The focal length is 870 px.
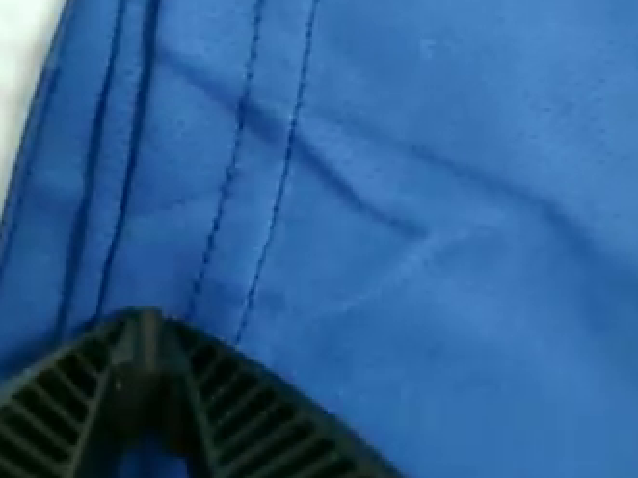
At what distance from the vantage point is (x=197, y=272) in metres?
0.132

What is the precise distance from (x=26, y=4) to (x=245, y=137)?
0.039 meters

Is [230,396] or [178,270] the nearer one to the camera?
[230,396]

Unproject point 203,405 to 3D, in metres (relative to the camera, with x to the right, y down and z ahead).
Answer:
(-0.014, 0.020, 0.105)

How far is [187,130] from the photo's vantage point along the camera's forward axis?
12.9 cm

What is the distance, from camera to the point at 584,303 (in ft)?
0.479

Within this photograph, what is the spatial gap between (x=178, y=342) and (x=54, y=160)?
3.4 centimetres

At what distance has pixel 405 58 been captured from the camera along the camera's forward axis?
0.137 meters

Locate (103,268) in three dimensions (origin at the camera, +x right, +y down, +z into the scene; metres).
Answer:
(-0.033, 0.005, 0.129)

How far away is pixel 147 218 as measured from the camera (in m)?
0.129

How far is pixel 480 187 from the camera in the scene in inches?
5.56

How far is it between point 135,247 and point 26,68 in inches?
1.28

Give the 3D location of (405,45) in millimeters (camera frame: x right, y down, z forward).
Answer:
(13, -30, 136)

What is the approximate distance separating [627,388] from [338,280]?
0.050m

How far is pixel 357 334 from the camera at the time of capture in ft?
0.455

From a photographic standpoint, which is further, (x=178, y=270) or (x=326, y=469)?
(x=178, y=270)

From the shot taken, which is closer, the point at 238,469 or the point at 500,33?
the point at 238,469

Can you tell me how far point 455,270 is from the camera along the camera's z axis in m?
0.142

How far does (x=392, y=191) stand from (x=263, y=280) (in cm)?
2.4

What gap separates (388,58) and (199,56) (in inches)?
1.16

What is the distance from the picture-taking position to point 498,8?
13.9 centimetres
